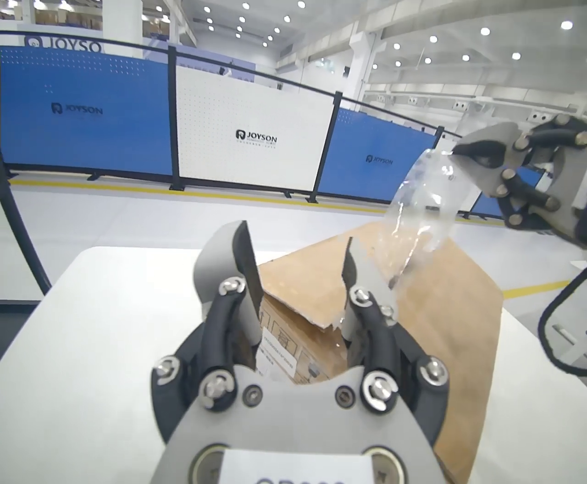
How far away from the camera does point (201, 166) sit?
2.215 meters

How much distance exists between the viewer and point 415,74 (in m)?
5.451

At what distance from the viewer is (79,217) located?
1.510 metres

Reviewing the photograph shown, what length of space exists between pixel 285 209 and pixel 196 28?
19.669 ft

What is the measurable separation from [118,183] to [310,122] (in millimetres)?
2009

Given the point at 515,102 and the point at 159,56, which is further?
the point at 515,102

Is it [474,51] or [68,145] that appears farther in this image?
[474,51]

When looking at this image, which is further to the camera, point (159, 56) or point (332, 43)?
point (332, 43)

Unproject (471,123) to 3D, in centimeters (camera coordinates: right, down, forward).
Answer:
(407.3, -280.3, 491.7)

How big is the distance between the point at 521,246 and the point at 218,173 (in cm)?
417.1

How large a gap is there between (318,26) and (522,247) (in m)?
6.539

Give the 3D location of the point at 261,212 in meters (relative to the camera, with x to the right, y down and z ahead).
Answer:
(-0.369, -0.294, 2.194)

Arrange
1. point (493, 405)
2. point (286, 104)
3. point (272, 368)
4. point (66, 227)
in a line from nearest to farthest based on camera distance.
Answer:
1. point (272, 368)
2. point (493, 405)
3. point (66, 227)
4. point (286, 104)

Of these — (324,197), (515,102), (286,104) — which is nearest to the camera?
(286,104)

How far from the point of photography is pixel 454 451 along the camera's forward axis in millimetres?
128

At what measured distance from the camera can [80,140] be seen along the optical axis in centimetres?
178.3

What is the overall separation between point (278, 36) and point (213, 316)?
7615mm

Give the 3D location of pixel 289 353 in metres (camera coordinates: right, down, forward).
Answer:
(-0.009, 0.103, 0.200)

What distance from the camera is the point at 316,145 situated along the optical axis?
241.0cm

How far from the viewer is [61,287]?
1.118 feet

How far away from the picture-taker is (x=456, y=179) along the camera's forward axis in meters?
0.184

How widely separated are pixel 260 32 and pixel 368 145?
533.2cm

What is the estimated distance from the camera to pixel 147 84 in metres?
1.706
